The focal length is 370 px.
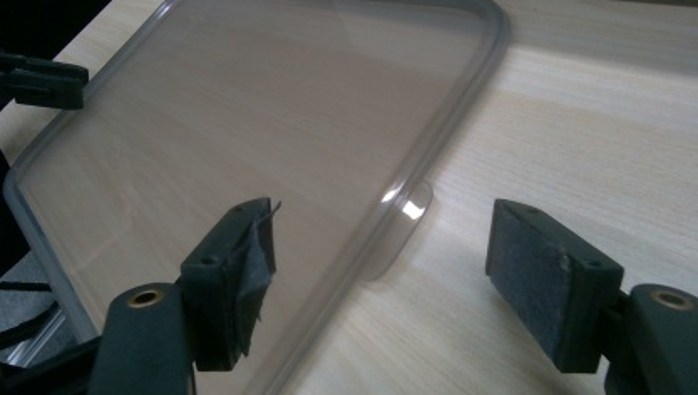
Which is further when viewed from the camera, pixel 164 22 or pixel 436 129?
pixel 164 22

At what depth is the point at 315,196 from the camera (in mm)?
167

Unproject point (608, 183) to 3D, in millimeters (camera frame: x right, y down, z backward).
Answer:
(87, -5, -121)

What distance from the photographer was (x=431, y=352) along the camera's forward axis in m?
0.12

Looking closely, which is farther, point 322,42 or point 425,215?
point 322,42

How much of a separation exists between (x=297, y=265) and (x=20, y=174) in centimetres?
28.9

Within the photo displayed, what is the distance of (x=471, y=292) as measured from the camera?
0.12 metres

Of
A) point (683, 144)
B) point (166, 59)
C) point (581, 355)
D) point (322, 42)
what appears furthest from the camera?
point (166, 59)

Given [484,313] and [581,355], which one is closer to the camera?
[581,355]

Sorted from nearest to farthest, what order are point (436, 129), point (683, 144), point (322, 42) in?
point (683, 144) < point (436, 129) < point (322, 42)

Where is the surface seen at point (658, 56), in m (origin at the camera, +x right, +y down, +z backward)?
(0.114, -0.052, -0.134)

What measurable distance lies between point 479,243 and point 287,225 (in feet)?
0.27

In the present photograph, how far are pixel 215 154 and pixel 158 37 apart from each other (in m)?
0.18

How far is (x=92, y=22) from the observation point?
0.40 meters

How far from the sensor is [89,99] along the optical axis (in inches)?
12.22

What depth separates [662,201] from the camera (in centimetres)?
11.3

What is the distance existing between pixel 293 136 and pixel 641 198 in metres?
0.15

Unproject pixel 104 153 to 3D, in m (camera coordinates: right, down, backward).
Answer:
(-0.175, -0.032, -0.258)

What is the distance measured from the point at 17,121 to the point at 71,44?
0.11 meters

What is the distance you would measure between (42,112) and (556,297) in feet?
1.42

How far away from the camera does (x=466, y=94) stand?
0.523 feet

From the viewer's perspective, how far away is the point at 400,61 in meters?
0.18

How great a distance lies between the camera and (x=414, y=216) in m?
0.14
